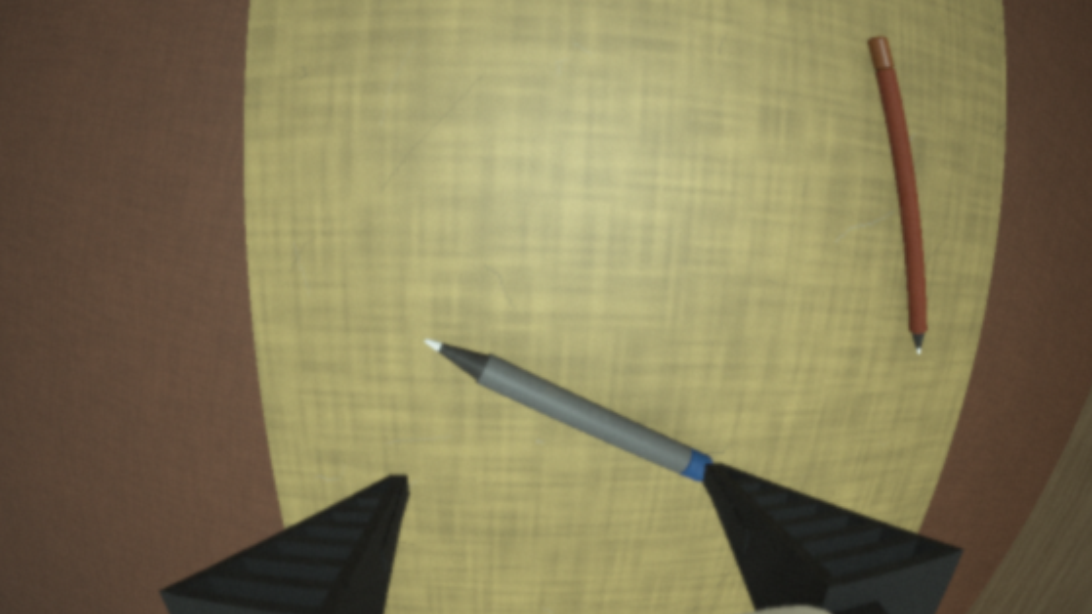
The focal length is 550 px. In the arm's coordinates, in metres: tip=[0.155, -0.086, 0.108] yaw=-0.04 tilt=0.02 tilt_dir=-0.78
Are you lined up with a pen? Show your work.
Pen: at (577, 411)
Where the gripper would land: (546, 409)
Error right in the image: about 0.008 m
Error up in the image: about 0.003 m
Image right, in the arm's axes = (cos(yaw), sin(yaw)) = (cos(-0.04), sin(-0.04)) = (0.999, -0.040)
Image up, in the arm's axes = (-sin(yaw), cos(yaw)) = (0.040, 0.999)
Move = error right * image right + error up * image up = 0.008 * (0.999, -0.040) + 0.003 * (0.040, 0.999) = (0.008, 0.003) m
Target = tip + move = (0.155, -0.086) + (0.008, 0.003) = (0.163, -0.083) m
Distance to move = sqrt(0.008^2 + 0.003^2) = 0.009 m
Lined up (within 0.02 m)? 0.009 < 0.02, so yes
